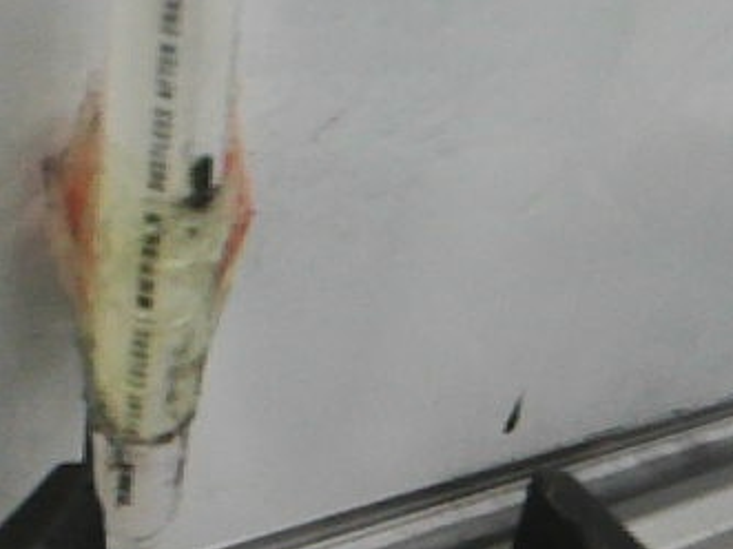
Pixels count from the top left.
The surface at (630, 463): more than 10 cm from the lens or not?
Yes
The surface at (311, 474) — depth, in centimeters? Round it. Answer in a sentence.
The z-distance from the camera to the surface at (311, 474) is 22 cm.
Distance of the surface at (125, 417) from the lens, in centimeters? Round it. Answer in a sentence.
The camera is separated from the surface at (125, 417) by 15 cm.
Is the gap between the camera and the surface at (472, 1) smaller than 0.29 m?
Yes
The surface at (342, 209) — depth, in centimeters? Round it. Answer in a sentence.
Looking through the camera, the surface at (342, 209) is about 18 cm away.
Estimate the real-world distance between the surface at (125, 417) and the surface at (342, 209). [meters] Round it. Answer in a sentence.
The distance of the surface at (125, 417) from the surface at (342, 209) is about 0.05 m.
